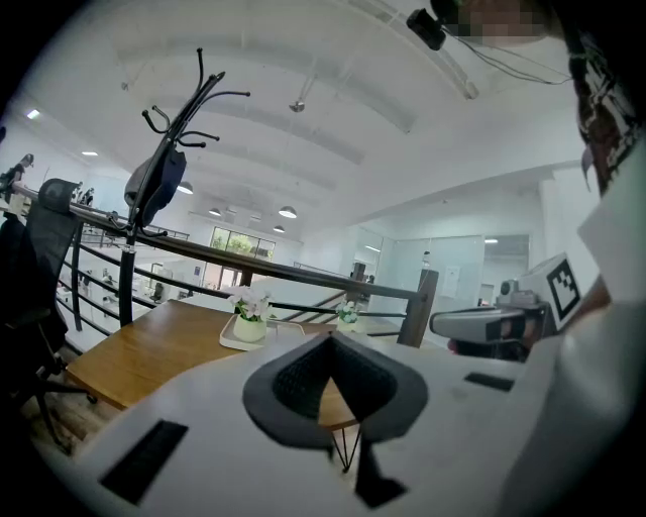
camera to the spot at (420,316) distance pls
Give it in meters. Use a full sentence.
Looking through the camera, the spot at (420,316) is about 1.4 m away.
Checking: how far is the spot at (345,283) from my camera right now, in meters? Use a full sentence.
The camera is separated from the spot at (345,283) by 1.0 m.
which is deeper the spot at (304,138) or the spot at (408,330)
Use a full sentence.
Looking at the spot at (304,138) and the spot at (408,330), the one further back is the spot at (304,138).
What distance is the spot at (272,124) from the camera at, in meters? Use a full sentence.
In camera coordinates, the spot at (272,124) has a depth of 2.5 m.
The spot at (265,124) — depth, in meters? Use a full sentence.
The estimated depth of the spot at (265,124) from the camera is 2.5 m.
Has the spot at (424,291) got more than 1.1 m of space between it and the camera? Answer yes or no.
yes
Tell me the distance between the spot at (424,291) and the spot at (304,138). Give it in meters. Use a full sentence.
From the spot at (424,291) to the spot at (304,138) it is 3.6 m.
